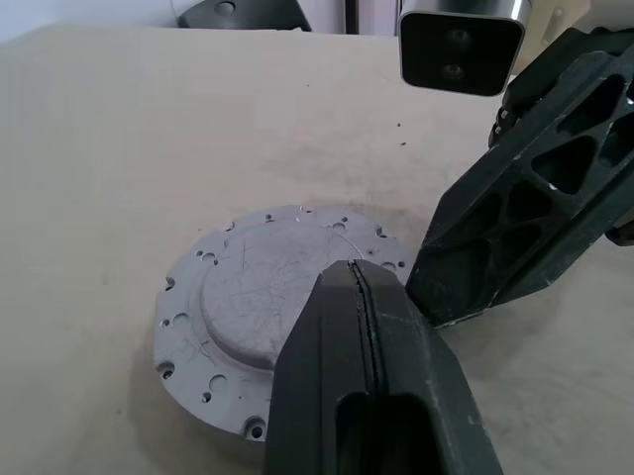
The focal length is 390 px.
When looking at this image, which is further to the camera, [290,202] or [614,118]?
[290,202]

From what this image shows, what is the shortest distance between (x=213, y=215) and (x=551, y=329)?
16.4cm

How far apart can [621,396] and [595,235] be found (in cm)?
7.9

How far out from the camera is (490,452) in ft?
0.171

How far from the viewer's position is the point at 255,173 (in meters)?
0.237

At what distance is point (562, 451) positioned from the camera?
4.47 inches

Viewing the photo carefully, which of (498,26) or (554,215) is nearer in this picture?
(554,215)

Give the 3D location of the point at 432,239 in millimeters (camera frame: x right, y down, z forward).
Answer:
(26, 0, 88)

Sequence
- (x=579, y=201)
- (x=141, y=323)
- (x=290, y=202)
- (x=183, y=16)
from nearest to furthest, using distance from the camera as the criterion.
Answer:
(x=579, y=201) → (x=141, y=323) → (x=290, y=202) → (x=183, y=16)

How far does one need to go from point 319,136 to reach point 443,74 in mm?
132

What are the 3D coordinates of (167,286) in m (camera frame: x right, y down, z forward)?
(-0.052, 0.017, 0.136)

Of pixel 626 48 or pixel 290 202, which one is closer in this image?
pixel 626 48

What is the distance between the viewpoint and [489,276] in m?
0.082

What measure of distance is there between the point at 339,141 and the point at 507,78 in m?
0.136

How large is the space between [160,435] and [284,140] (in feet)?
0.638

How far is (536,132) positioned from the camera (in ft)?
0.256

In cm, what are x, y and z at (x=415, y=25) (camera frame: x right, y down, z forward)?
(3.3, -7.2, 12.9)

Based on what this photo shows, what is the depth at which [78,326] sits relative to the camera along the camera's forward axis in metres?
0.161

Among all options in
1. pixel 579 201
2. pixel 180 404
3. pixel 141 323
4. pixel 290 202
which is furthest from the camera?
pixel 290 202

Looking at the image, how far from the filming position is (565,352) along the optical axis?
0.136 meters

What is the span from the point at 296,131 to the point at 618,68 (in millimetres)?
215

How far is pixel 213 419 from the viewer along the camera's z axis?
101 millimetres

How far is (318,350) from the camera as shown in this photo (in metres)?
0.065
